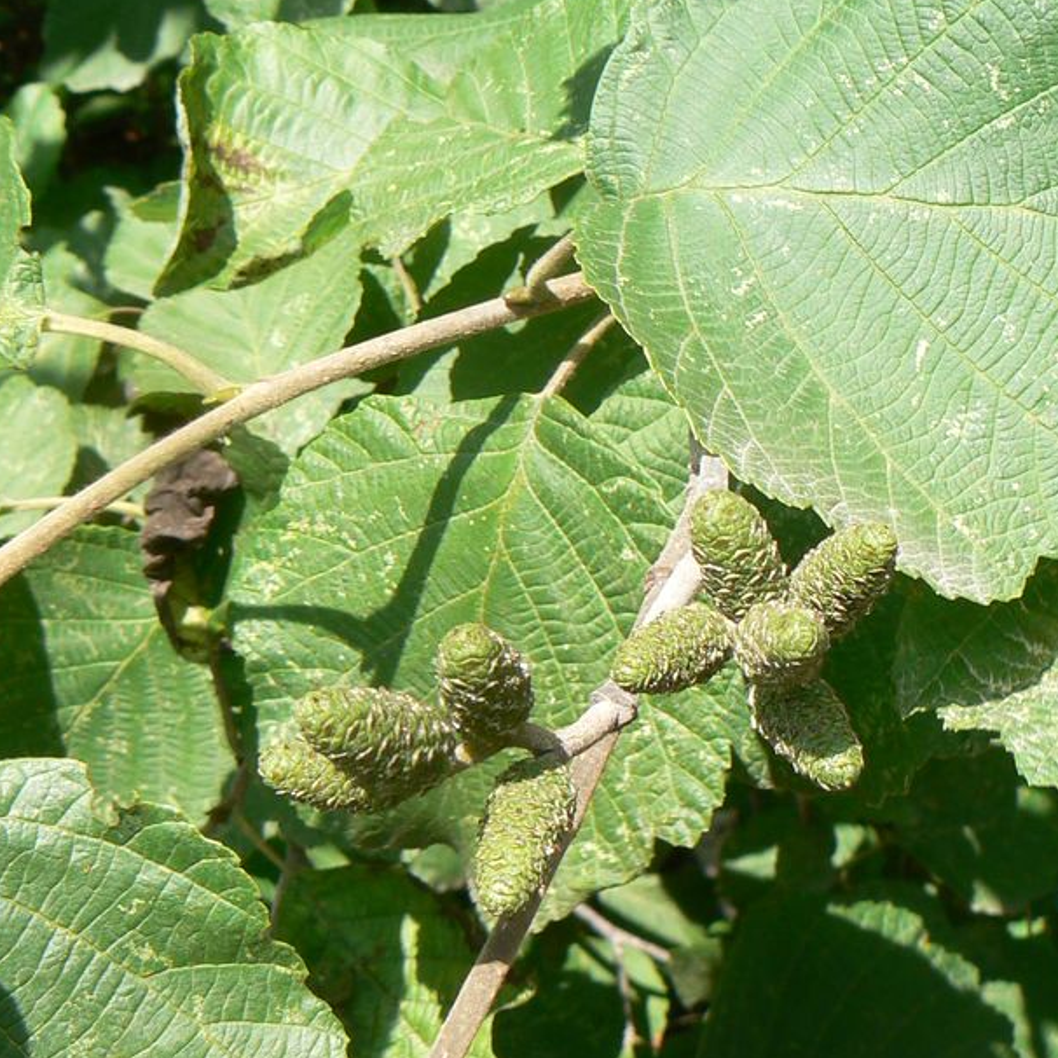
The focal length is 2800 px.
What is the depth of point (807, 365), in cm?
35.7
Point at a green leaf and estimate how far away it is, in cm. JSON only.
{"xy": [945, 217], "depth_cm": 36.0}
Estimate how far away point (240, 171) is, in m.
0.429
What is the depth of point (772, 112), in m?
0.371
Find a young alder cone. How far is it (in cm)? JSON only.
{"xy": [521, 835], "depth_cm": 28.7}
